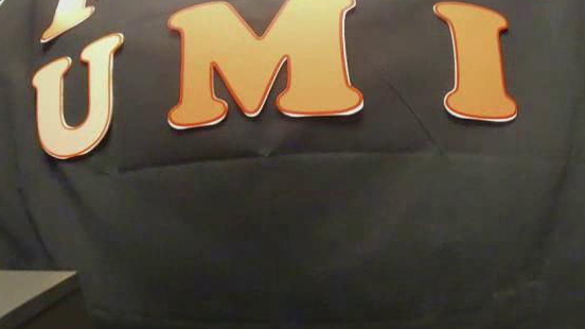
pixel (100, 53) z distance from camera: 68 cm
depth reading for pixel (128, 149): 67 cm
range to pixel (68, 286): 23 cm
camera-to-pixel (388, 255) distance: 61 cm
